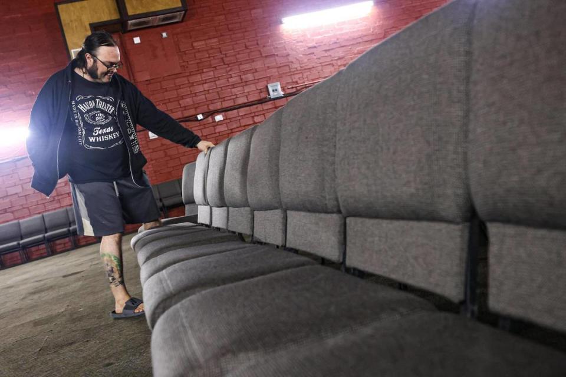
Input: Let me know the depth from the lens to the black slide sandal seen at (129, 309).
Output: roughly 3164 millimeters
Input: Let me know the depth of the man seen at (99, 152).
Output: roughly 3288 millimeters
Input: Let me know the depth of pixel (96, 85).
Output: roughly 3321 millimeters
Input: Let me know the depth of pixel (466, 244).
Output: roughly 1566 millimeters
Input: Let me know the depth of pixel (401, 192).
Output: roughly 1689 millimeters
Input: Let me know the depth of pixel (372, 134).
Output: roughly 1791 millimeters
